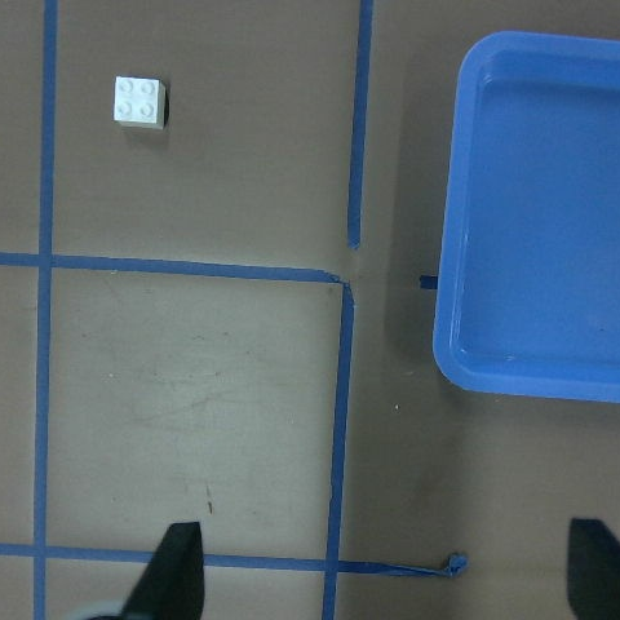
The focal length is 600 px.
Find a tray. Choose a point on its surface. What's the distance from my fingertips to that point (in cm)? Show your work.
Where the fingertips would meet: pixel (388, 527), depth ≈ 16.0 cm
Tray: pixel (594, 270), depth ≈ 47.5 cm
Ahead = object depth - fingertip depth = 47.5 - 16.0 = 31.5 cm
Right of the fingertips ≈ 18.8 cm
Down from the fingertips ≈ -9.1 cm
Distance = √(ahead² + right² + down²) = √(31.5² + 18.8² + (-9.1)²) = 37.8 cm
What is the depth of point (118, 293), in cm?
47.4
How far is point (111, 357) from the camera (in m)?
0.479
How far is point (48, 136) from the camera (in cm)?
46.2
